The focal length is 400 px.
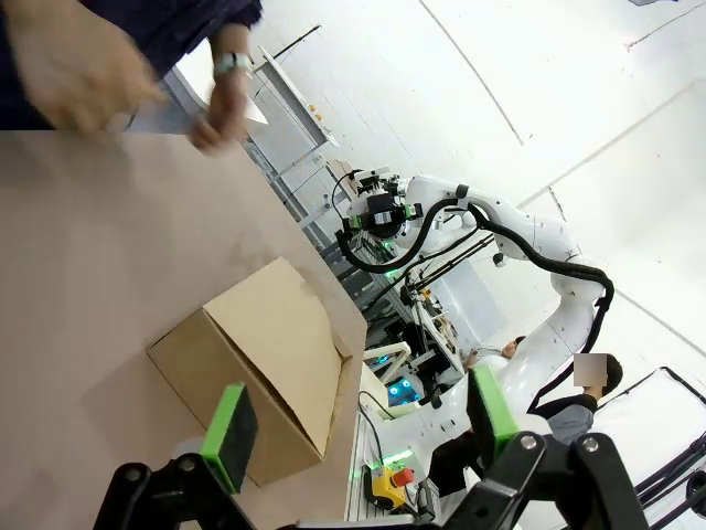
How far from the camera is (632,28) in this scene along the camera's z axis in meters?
3.06

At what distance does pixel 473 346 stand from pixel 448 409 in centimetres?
174.2

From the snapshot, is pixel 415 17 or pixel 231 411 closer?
pixel 231 411

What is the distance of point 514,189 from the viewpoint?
388.3 centimetres

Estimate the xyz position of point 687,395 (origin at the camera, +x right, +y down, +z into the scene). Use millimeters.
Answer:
(2263, 842, 1930)

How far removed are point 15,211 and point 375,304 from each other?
252.6 cm

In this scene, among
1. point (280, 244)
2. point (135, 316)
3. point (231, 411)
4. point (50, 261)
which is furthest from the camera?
point (280, 244)

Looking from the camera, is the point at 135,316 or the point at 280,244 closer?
the point at 135,316

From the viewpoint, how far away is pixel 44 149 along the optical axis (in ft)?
1.07

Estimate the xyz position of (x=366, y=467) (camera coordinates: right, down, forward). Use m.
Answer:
(0.032, 0.453, 0.850)

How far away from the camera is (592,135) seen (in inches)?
142.60

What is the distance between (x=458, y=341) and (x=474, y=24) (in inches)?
121.57

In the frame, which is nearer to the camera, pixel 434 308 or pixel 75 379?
pixel 75 379

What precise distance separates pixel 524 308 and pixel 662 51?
349.8 cm

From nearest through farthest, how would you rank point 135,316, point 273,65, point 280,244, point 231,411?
point 231,411, point 135,316, point 280,244, point 273,65

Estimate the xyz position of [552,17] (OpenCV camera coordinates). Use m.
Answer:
(2.070, -2.636, 3.210)

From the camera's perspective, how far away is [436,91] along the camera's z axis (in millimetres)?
3676

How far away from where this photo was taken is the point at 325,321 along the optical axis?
567mm

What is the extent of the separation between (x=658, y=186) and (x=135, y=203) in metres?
5.06

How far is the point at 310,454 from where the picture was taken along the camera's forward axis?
35.4cm

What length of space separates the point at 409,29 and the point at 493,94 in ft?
3.51

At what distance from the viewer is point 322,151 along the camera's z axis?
3.74 m

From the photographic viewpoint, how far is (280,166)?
382.4 cm
